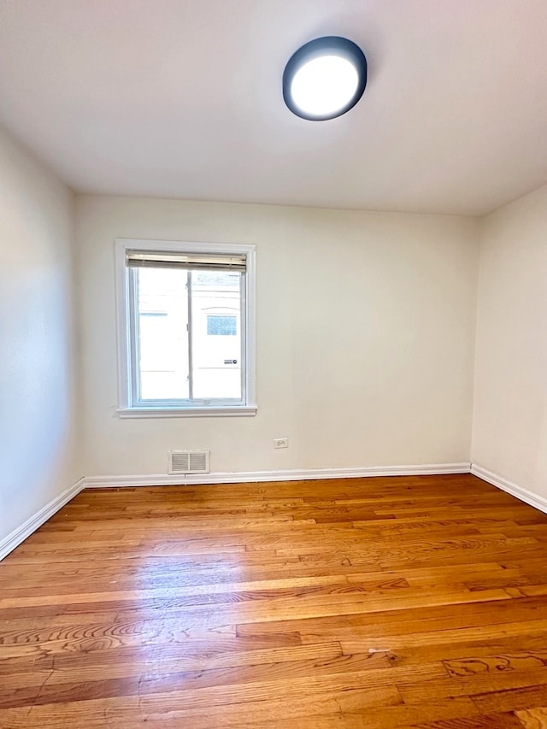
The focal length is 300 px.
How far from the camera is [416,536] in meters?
2.00

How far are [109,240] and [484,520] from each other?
372cm

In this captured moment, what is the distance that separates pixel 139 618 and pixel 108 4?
2.50 m

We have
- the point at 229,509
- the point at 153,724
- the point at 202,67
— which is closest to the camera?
the point at 153,724

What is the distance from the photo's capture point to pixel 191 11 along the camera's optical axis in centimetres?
112

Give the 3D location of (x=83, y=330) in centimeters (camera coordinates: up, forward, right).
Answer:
(30, 256, -164)

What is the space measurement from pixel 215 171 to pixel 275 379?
1.72 meters

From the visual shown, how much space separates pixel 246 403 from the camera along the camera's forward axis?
2766mm

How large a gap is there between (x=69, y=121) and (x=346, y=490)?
3216mm

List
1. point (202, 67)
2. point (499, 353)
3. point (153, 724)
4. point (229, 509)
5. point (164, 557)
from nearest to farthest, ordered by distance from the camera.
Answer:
point (153, 724) → point (202, 67) → point (164, 557) → point (229, 509) → point (499, 353)

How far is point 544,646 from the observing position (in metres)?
1.26

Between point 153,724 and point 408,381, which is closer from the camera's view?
point 153,724

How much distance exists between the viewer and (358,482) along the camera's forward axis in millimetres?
2801

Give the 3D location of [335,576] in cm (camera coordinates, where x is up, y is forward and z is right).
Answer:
(-116, 163, 34)

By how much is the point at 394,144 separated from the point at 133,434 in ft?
9.62

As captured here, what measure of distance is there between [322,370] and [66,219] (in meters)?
2.49

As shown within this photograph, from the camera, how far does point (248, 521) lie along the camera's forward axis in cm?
214

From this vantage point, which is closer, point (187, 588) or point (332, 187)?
point (187, 588)

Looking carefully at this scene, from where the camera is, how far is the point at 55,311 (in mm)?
2256

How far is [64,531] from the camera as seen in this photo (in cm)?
203

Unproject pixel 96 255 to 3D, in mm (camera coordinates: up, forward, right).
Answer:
(937, 2543, -1520)

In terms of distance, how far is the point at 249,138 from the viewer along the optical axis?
178 centimetres

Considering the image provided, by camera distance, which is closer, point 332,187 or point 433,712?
point 433,712
